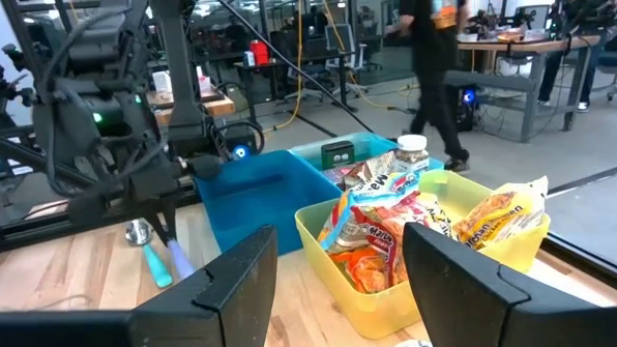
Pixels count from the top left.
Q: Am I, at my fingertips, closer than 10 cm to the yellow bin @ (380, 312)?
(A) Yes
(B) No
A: B
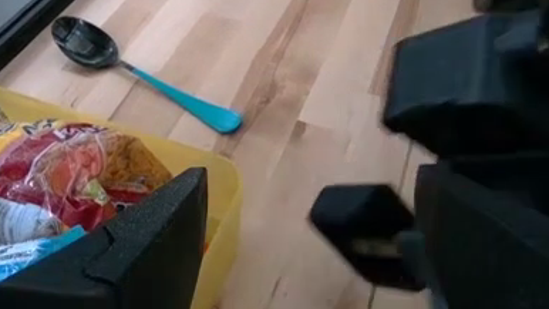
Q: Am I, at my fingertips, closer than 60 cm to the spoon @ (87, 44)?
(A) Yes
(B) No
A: A
